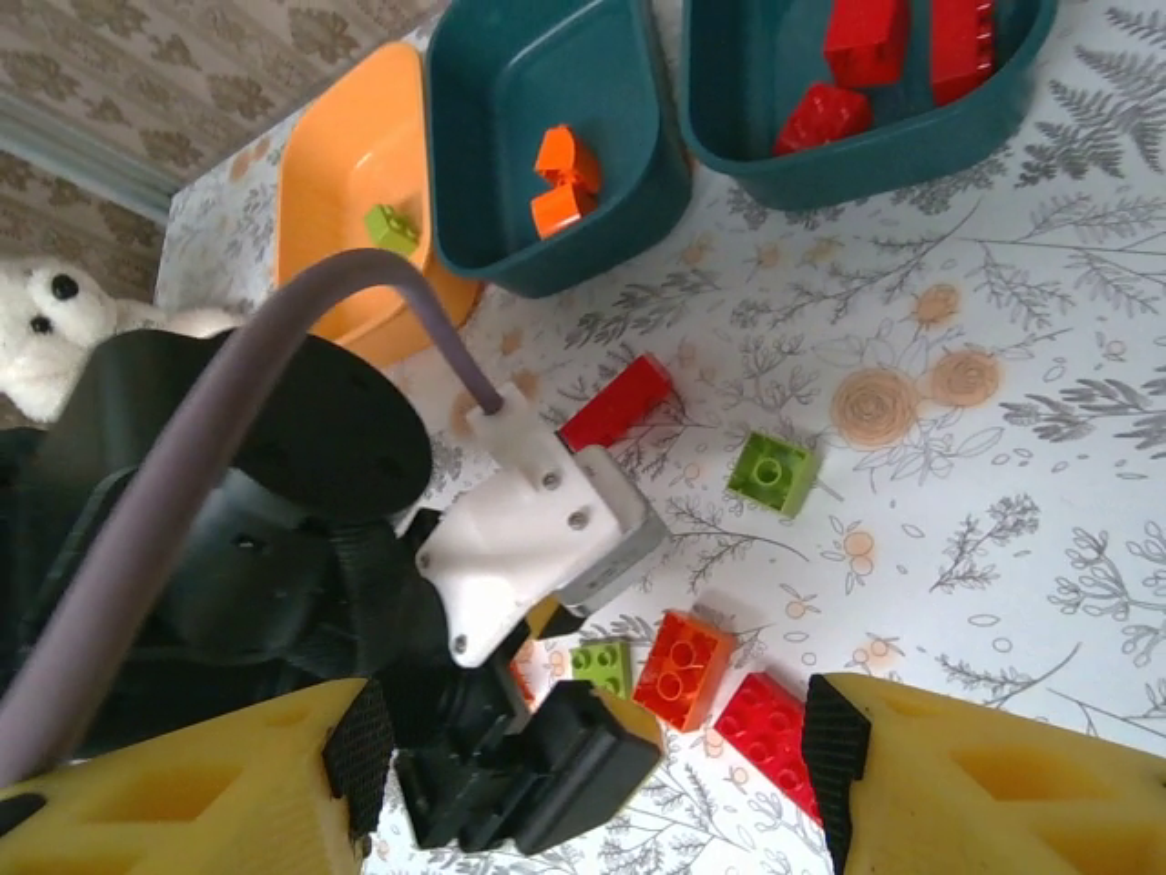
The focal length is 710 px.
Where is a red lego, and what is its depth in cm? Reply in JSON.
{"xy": [831, 113], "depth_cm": 36.2}
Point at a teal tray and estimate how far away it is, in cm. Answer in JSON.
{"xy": [755, 59], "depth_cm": 41.9}
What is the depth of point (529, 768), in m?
0.224
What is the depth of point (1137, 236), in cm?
29.4
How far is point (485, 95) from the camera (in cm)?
53.8
